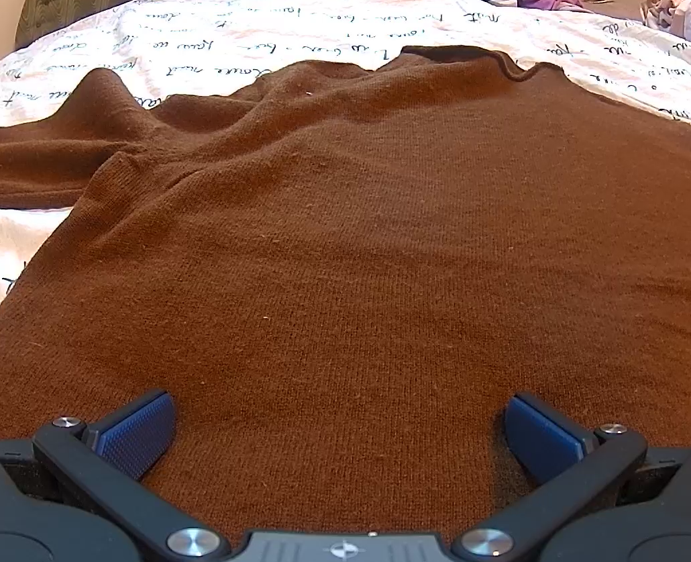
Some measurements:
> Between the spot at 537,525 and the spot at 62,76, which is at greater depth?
the spot at 62,76
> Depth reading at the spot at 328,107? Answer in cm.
about 27.0 centimetres
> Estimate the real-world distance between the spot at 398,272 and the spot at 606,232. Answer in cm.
about 9.6 centimetres
